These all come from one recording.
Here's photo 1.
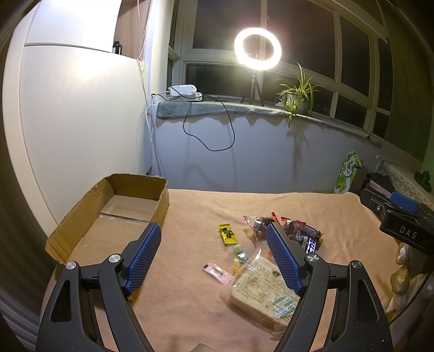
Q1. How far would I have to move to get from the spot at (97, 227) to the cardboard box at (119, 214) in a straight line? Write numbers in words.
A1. Six centimetres

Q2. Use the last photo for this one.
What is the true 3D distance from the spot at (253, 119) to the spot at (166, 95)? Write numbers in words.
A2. Forty-three centimetres

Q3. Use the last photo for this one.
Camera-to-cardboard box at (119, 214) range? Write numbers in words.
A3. Thirty-two centimetres

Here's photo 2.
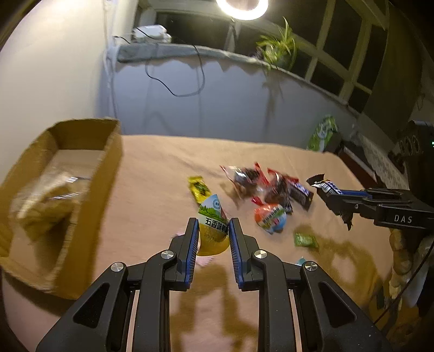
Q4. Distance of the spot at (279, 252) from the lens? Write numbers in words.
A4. Nineteen centimetres

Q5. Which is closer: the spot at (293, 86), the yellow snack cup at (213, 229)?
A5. The yellow snack cup at (213, 229)

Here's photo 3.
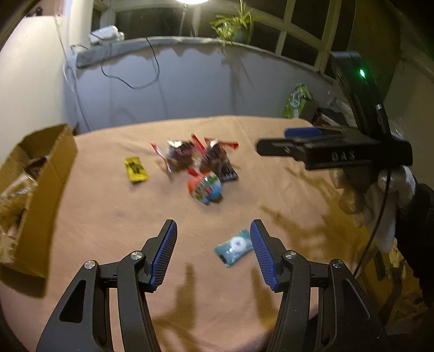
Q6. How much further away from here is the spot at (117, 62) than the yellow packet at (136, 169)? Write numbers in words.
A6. Twenty-three centimetres

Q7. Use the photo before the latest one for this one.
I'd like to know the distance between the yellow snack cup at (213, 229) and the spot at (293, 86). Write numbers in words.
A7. Eighty-three centimetres

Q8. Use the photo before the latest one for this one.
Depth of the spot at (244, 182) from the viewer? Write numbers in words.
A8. Twenty-four centimetres

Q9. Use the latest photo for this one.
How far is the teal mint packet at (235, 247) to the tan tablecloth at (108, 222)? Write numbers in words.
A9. Fifteen centimetres

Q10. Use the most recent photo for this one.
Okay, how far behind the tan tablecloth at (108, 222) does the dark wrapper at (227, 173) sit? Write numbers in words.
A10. Seven centimetres

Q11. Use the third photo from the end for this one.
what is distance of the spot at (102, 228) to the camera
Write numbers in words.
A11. Twenty-eight centimetres

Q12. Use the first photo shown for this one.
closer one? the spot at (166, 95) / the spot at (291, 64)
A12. The spot at (166, 95)

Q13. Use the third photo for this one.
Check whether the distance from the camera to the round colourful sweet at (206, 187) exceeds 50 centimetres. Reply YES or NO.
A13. NO

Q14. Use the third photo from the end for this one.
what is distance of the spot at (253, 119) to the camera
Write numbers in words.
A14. Seventy-two centimetres

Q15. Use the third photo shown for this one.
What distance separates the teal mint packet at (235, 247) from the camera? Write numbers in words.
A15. Seventeen centimetres

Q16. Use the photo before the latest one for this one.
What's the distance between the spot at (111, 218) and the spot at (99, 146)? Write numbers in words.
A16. Fifteen centimetres

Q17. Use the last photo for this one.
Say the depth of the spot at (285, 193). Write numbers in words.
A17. Twenty-four centimetres

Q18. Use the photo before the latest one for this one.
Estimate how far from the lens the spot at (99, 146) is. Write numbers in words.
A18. Twenty-five centimetres

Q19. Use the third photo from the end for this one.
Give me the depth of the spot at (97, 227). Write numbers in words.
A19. Twenty-eight centimetres

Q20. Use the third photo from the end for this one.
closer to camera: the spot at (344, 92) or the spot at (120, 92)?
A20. The spot at (120, 92)

